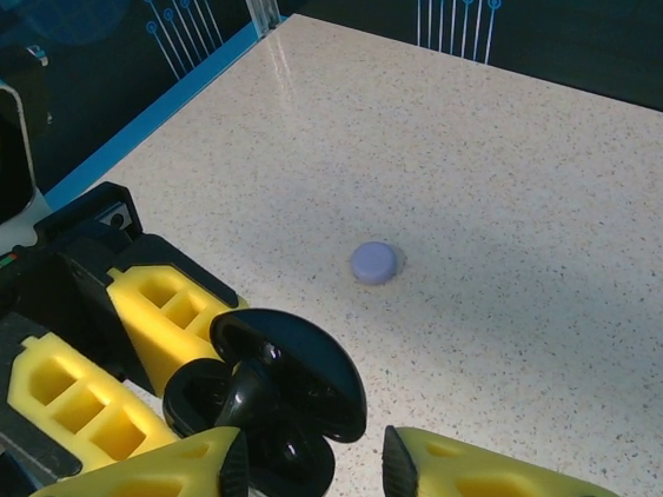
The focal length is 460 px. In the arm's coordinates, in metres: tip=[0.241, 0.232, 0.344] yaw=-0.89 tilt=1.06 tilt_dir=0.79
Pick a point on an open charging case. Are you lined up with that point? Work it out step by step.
Open charging case: pixel (283, 379)
Where the gripper would land, going straight down: (332, 470)
Error right in the picture: about -0.011 m
Error up in the picture: about 0.021 m
Picture right, in the arm's axes = (cos(yaw), sin(yaw)) = (cos(-0.89), sin(-0.89)) = (0.629, -0.777)
Picture up, in the arm's axes = (-sin(yaw), cos(yaw)) = (0.777, 0.629)
Move = error right * picture right + error up * picture up = -0.011 * (0.629, -0.777) + 0.021 * (0.777, 0.629) = (0.009, 0.022) m
New position = tip + move = (0.241, 0.232) + (0.009, 0.022) = (0.250, 0.254) m
Distance to move = sqrt(0.009^2 + 0.022^2) = 0.024 m
Lined up (within 0.02 m)? 0.024 >= 0.02, so no
